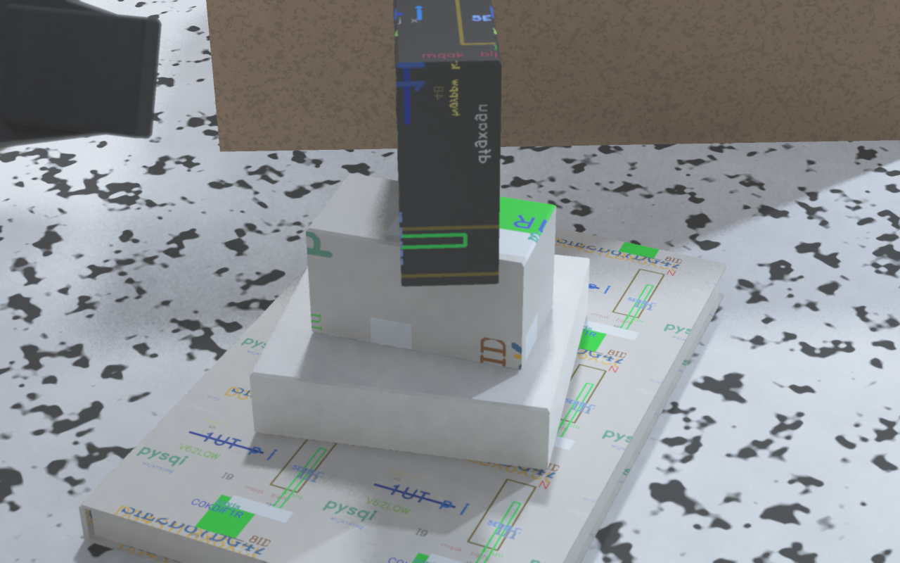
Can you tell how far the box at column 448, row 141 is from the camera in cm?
I'd estimate 41.9 cm.
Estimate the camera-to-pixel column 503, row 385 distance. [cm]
The camera is 46.7 cm from pixel column 503, row 385.
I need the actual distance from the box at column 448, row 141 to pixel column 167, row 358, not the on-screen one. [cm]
The distance is about 16.6 cm.
